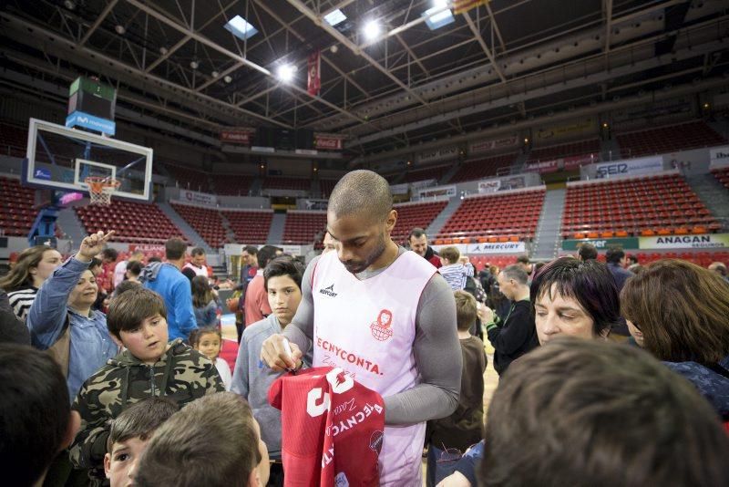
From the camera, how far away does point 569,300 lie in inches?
56.7

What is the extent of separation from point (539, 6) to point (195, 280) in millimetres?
13574

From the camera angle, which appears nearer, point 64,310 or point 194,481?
point 194,481

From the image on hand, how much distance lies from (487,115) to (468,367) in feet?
67.6

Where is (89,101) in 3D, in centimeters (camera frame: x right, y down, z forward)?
(-782, -403, 978)

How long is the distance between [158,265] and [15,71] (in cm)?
1850

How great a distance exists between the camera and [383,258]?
4.62ft

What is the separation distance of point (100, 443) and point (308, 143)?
20.2 metres

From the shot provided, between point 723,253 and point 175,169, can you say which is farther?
point 175,169

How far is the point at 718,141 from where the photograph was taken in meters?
15.0

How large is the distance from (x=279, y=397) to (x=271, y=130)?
20.5 metres

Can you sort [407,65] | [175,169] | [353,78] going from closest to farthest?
[407,65]
[353,78]
[175,169]

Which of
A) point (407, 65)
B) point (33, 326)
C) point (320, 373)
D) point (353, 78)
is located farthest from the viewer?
point (353, 78)

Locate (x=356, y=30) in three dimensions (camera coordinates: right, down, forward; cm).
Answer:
(-25, -682, 1101)

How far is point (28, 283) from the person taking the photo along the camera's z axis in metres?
2.48

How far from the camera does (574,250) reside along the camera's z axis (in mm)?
12320

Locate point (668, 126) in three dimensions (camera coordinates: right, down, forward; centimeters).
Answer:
(1545, -595, 1747)

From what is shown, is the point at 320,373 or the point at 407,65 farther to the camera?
the point at 407,65

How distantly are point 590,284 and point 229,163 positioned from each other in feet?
90.3

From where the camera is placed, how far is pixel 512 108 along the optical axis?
19.2 metres

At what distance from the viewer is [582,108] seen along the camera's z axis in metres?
18.4

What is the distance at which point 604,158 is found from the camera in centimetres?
1670

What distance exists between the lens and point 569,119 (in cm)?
1989
